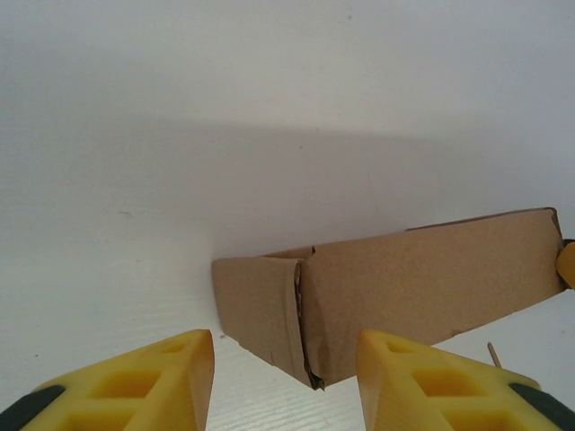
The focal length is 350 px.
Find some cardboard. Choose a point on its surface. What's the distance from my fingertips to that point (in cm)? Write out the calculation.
Where the fingertips would meet: at (291, 346), depth ≈ 9.3 cm
Cardboard: at (424, 285), depth ≈ 14.0 cm
Forward = object depth - fingertip depth = 14.0 - 9.3 = 4.7 cm
Right of the fingertips ≈ 5.4 cm
Down from the fingertips ≈ -0.7 cm
Total distance = √(forward² + right² + down²) = √(4.7² + 5.4² + (-0.7)²) = 7.2 cm
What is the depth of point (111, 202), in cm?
18.1
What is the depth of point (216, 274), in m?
0.190
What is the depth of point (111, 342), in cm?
17.4
